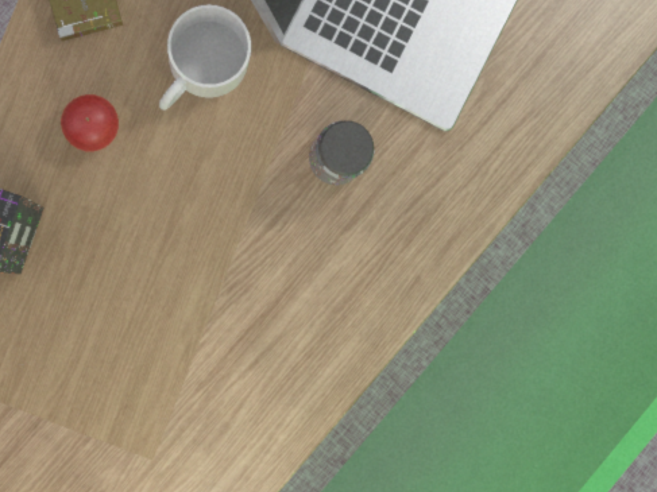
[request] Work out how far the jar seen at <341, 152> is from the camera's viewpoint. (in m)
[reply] Maybe 1.37 metres.
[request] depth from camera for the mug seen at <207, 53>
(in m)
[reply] Looks like 1.47 metres.
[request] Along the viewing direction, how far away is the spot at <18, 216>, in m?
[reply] Somewhere near 1.29 metres.
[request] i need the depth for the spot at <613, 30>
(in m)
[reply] Roughly 1.52 metres from the viewpoint.
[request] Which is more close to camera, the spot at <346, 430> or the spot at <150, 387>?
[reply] Closer: the spot at <150, 387>
